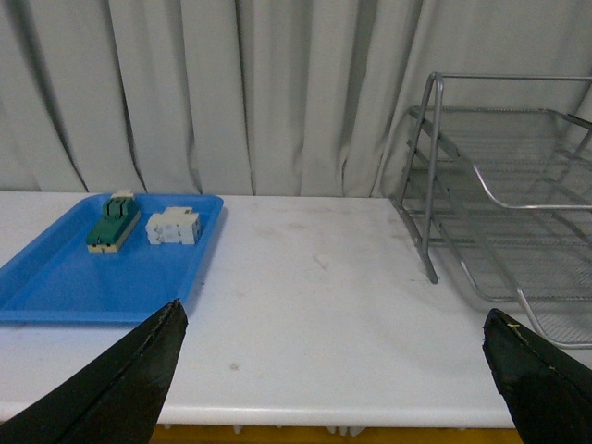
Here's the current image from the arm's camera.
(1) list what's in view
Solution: A blue tray holding a green-and-cream piece and a white piece, a grey wire mesh rack, a white table, a pale curtain and two black gripper fingers.
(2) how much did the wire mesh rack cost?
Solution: can't tell from the photo
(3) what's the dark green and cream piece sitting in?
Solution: the blue tray
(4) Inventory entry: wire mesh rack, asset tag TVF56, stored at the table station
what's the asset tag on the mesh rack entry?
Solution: TVF56
(5) Relative to the camera, is the blue tray at 55,277 farther off than the point at 113,223? Yes or no?
Solution: no
